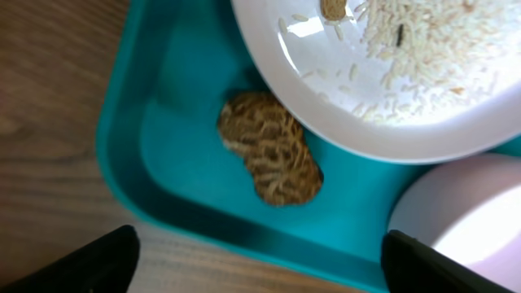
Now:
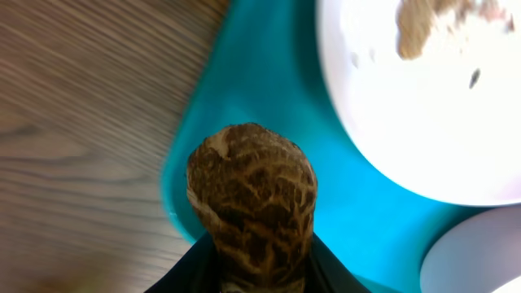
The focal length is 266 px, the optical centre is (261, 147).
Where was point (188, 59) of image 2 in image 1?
[109, 17]
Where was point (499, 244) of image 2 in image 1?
[456, 192]
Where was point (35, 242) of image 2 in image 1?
out of view
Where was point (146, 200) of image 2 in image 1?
[87, 180]
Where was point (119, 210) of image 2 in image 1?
[59, 194]
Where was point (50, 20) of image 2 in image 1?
out of view
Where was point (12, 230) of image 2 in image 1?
out of view
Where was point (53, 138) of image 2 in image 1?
out of view
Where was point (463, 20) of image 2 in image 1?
out of view
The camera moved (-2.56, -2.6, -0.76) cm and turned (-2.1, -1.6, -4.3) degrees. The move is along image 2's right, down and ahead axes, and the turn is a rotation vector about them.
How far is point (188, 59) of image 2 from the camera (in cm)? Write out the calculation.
Same point in image 1: (109, 17)
Lens distortion: small
Corrected for the turn = (109, 17) rotated by (2.1, 1.6, 4.3) degrees = (126, -4)
Shift in y = -4 - 59 = -63 px
Pixels from centre = -4 - 147 = -151 px
Depth = (focal length · move down - pixels from centre · move ahead) / shift = (266 · (-2.6) - (-151) · (-0.76)) / (-63) = (-691.6 - 114.76) / (-63) = -806.36 / (-63) = 12.8 cm
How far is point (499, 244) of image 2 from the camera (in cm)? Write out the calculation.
Same point in image 1: (456, 192)
Lens distortion: small
Corrected for the turn = (456, 192) rotated by (2.1, 1.6, 4.3) degrees = (463, 198)
Shift in y = 198 - 244 = -46 px
Pixels from centre = 198 - 147 = 51 px
Depth = (focal length · move down - pixels from centre · move ahead) / shift = (266 · (-2.6) - 51 · (-0.76)) / (-46) = (-691.6 - (-38.76)) / (-46) = -652.84 / (-46) = 14.2 cm
